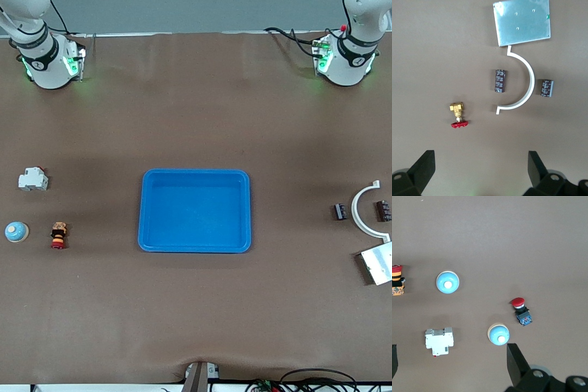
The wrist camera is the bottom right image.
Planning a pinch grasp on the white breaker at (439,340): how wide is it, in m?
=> 0.078
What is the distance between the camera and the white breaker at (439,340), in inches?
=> 20.6
